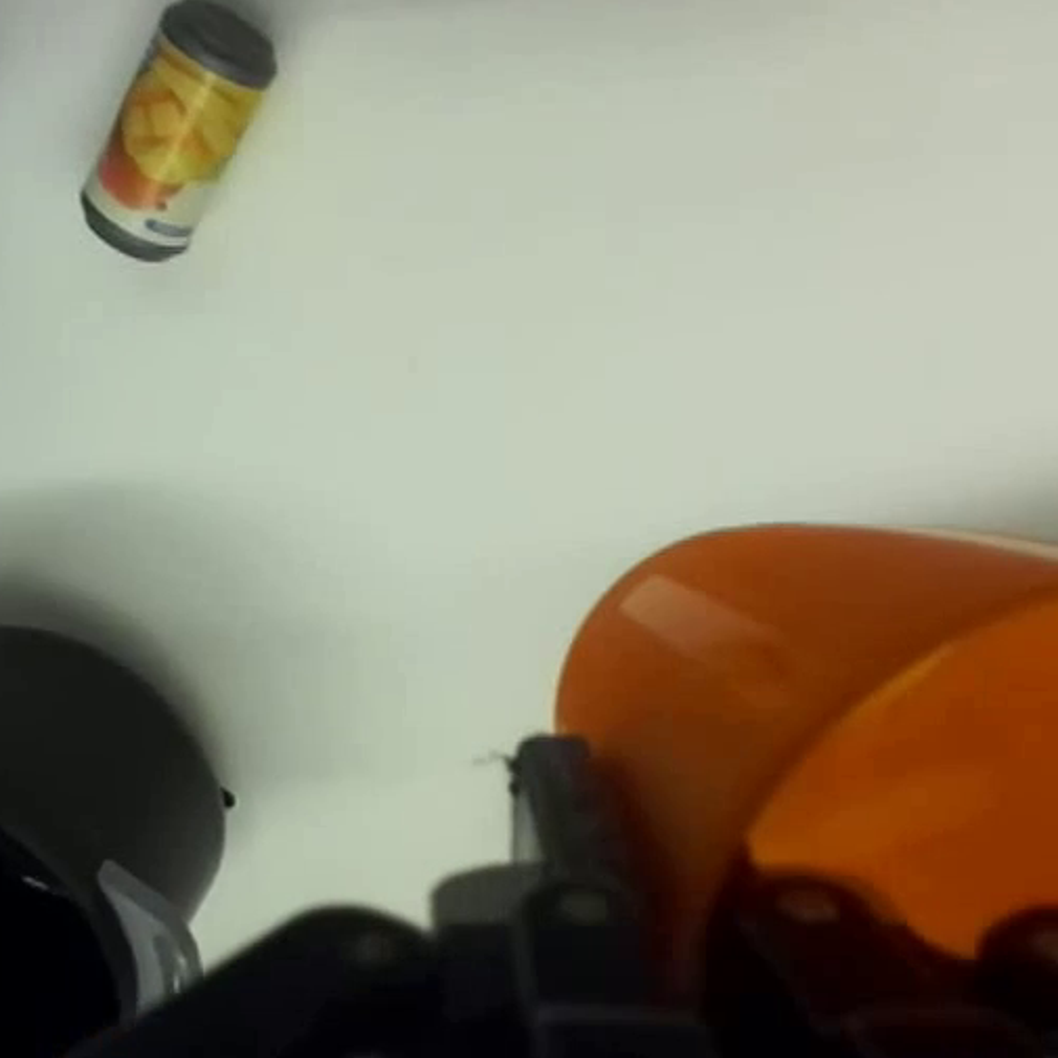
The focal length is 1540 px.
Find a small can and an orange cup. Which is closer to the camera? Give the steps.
Small can: at (206, 72), depth ~ 32.9 cm
Orange cup: at (987, 728), depth ~ 18.5 cm
Comparison: 18.5 < 32.9
Closer: orange cup
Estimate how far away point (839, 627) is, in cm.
14.4
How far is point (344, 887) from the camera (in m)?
0.474
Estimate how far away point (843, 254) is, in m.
0.343
